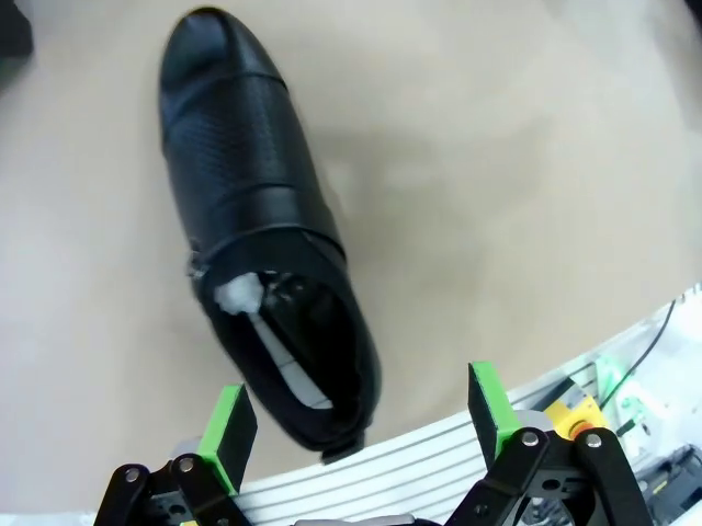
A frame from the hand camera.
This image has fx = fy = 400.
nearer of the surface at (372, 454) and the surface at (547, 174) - the surface at (547, 174)
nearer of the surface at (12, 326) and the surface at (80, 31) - the surface at (80, 31)
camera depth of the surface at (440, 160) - 25.2 centimeters
